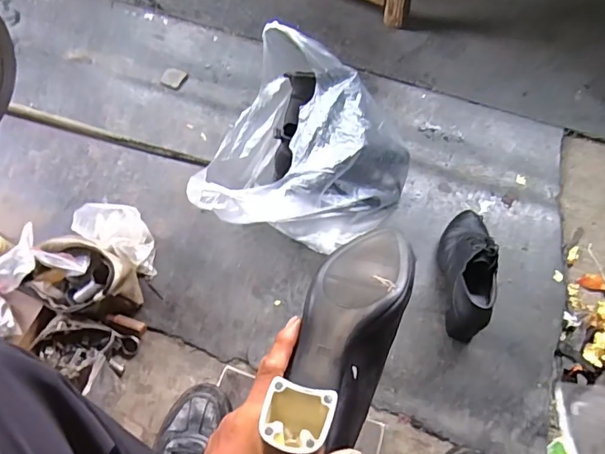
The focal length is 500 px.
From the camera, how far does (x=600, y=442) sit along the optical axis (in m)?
0.232

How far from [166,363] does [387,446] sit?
333 millimetres

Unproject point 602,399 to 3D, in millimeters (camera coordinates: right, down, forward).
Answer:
(142, 81, 236)

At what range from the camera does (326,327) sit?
1.285ft

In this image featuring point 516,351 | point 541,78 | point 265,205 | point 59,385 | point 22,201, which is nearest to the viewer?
point 59,385

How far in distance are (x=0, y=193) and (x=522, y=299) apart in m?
0.861

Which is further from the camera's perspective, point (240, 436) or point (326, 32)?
point (326, 32)

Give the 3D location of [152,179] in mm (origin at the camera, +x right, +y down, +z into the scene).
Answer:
(-256, -82, 855)

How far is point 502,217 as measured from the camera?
2.756ft

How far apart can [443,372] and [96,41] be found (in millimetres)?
870

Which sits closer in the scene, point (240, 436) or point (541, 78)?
point (240, 436)

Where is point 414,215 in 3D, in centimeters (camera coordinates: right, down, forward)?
(18.9, -2.0, 84.0)

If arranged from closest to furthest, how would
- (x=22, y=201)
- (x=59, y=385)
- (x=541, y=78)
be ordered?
(x=59, y=385)
(x=22, y=201)
(x=541, y=78)

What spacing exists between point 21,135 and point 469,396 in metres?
0.841

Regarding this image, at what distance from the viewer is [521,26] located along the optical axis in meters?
0.988

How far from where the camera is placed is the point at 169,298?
75.9cm

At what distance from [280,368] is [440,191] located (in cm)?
56.8

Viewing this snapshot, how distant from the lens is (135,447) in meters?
0.520

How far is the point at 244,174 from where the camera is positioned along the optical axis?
30.97 inches

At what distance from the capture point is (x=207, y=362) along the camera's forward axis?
732 millimetres

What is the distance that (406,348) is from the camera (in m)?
0.760

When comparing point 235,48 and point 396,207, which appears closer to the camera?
point 396,207

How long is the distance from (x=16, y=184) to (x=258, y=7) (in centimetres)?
57.0
